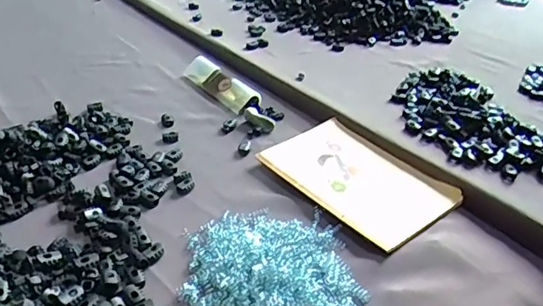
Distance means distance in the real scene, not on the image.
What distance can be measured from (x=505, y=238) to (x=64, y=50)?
795mm

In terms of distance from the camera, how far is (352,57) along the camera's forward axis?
875 millimetres

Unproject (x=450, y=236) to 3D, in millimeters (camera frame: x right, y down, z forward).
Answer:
(191, 89, 524)

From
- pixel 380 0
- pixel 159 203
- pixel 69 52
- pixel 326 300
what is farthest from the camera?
pixel 380 0

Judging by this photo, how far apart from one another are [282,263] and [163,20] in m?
0.715

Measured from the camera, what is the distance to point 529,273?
494 mm

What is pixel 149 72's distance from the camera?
82.4 cm

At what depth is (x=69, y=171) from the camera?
57.9 centimetres

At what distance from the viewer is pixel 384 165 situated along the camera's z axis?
24.06 inches

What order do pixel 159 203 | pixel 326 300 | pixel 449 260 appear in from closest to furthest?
pixel 326 300, pixel 449 260, pixel 159 203

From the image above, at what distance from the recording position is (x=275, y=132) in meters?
0.695

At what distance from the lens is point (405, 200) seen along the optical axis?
1.863 ft

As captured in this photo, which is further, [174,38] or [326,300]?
[174,38]

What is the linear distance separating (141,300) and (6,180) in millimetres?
229

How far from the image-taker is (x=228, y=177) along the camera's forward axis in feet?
1.986

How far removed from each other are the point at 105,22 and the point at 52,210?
0.612 metres

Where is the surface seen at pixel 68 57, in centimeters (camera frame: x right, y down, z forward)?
(-35.7, -16.7, 86.5)

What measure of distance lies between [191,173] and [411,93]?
0.367m

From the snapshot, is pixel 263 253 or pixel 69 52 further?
pixel 69 52

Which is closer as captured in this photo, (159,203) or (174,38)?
(159,203)

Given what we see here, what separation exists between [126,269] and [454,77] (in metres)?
0.581

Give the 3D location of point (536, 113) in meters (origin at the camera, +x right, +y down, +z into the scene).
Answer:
(0.409, -0.061, 0.758)

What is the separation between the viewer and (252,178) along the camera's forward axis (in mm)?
607
